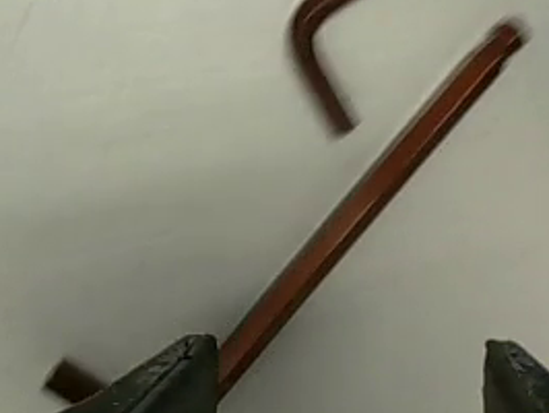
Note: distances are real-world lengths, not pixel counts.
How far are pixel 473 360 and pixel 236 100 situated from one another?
0.396 feet

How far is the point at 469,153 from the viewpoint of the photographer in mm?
257

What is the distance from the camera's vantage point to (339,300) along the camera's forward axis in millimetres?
264

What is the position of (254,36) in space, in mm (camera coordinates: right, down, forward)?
(-5, -49, 241)

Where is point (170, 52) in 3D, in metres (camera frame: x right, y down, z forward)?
(-0.029, -0.043, 0.240)

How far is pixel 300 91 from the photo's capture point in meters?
0.246

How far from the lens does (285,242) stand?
0.257 m

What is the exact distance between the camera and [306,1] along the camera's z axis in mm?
239

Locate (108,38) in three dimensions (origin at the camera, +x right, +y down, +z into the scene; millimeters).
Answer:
(-45, -46, 237)

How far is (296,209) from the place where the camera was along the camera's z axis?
0.255 meters

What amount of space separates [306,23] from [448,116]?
52 millimetres

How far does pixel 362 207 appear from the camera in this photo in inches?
9.96

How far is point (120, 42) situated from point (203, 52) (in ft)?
0.075

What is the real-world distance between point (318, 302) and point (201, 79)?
79 mm

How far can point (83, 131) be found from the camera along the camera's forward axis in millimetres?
242

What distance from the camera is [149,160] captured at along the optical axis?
0.246 m

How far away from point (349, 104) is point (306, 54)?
0.067 ft

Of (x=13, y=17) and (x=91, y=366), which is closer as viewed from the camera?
(x=13, y=17)

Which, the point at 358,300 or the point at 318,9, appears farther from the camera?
the point at 358,300

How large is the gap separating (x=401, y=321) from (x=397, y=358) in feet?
0.045

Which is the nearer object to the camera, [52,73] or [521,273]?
[52,73]
